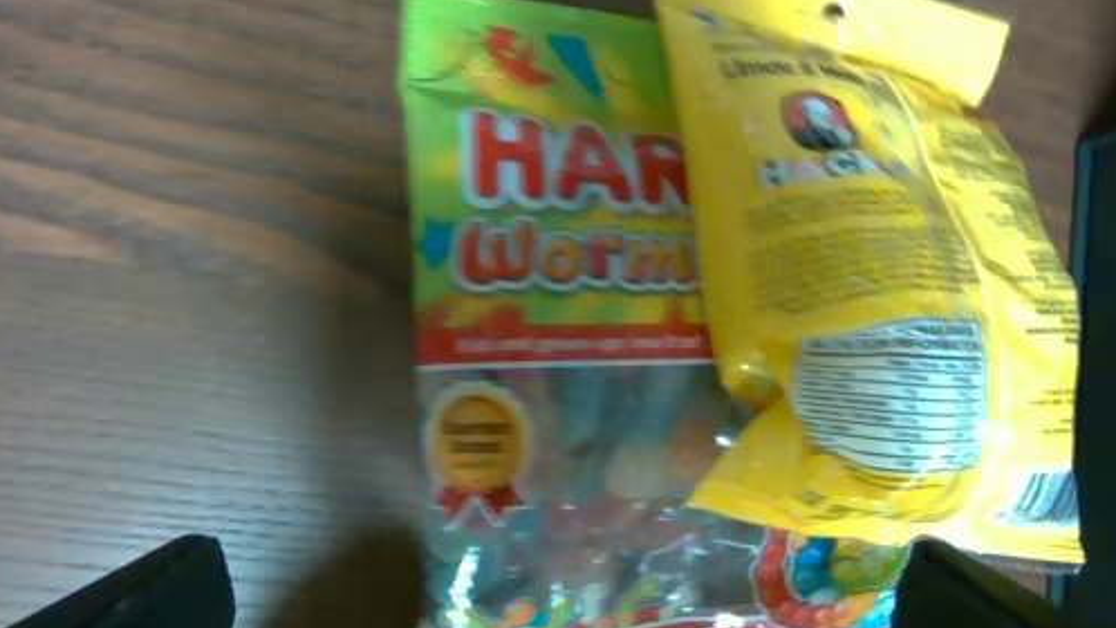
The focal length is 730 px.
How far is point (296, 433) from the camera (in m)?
0.180
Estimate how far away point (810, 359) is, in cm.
14.9
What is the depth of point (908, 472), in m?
0.141
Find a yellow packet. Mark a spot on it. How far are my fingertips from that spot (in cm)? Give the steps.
Where the fingertips would meet: pixel (552, 579), depth ≈ 9.5 cm
Yellow packet: pixel (888, 285), depth ≈ 14.5 cm
Ahead = object depth − fingertip depth = 14.5 − 9.5 = 5.0 cm
Right of the fingertips ≈ 6.7 cm
Down from the fingertips ≈ -4.1 cm
Distance = √(ahead² + right² + down²) = √(5.0² + 6.7² + (-4.1)²) = 9.3 cm
